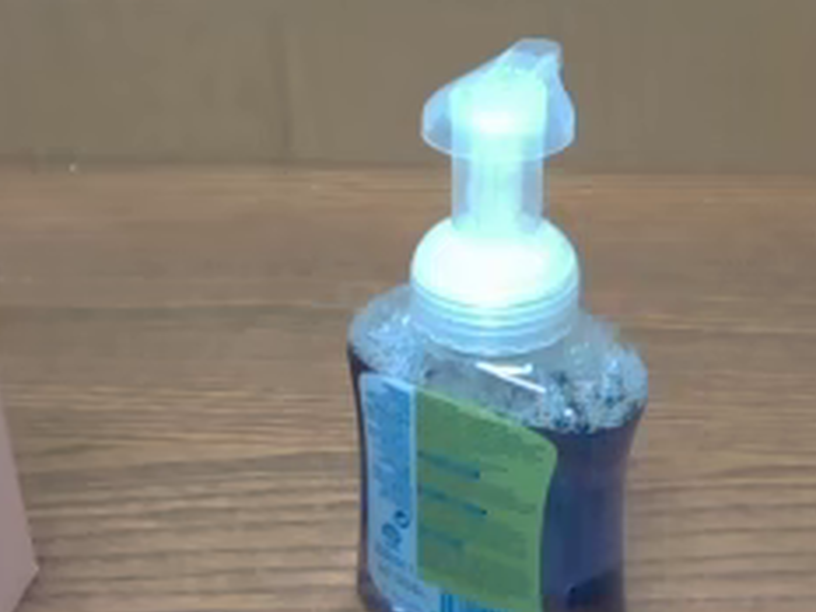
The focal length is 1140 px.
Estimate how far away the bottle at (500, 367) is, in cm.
29.4
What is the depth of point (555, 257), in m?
0.280
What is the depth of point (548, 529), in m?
0.287
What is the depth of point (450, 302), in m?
0.277
